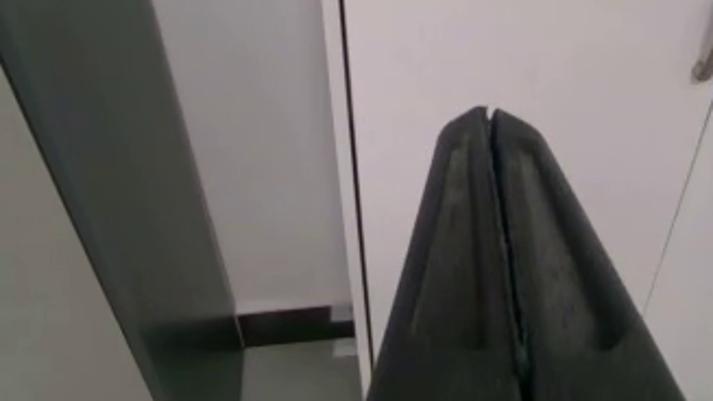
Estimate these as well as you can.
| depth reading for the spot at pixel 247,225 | 88.4 centimetres |
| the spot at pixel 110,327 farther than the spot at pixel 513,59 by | 15.6 centimetres |
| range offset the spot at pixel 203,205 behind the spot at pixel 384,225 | 32.8 centimetres |
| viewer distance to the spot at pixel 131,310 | 57.1 centimetres |
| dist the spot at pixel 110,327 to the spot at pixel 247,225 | 32.8 centimetres |
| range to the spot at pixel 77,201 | 47.5 centimetres |
